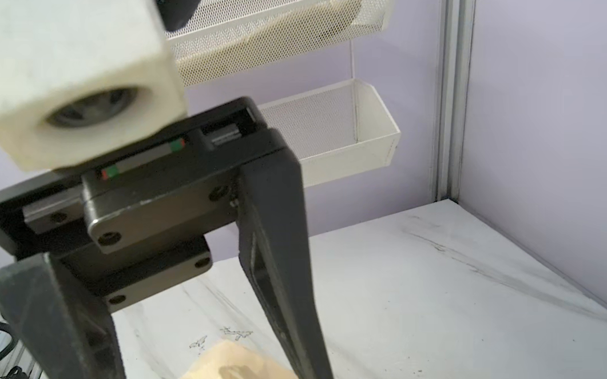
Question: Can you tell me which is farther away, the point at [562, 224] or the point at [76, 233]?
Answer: the point at [562, 224]

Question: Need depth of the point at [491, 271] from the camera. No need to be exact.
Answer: 58 centimetres

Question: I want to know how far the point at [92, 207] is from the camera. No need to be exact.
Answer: 11 centimetres

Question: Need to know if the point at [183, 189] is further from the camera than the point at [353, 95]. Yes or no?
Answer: no

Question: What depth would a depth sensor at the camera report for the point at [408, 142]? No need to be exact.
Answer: 74 centimetres

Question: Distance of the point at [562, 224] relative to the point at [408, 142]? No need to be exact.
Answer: 25 centimetres

